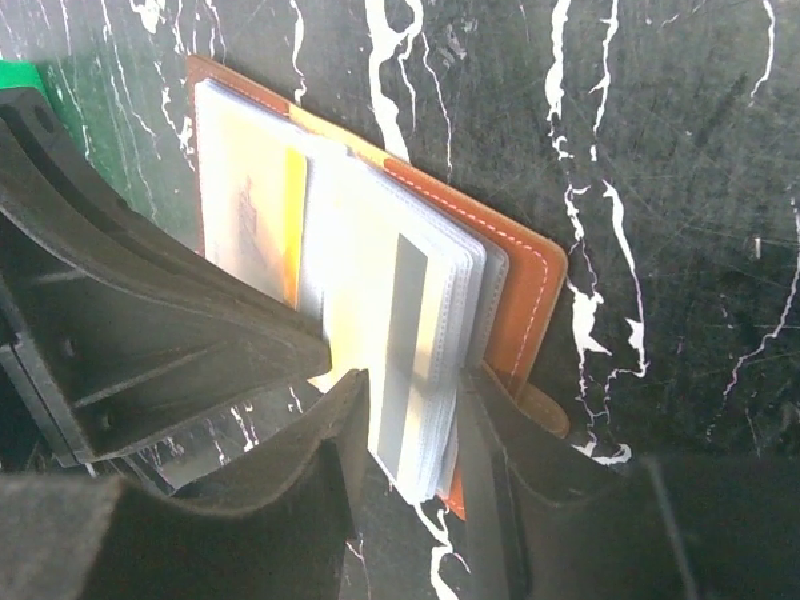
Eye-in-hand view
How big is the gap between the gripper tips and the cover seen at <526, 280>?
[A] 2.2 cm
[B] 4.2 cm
B
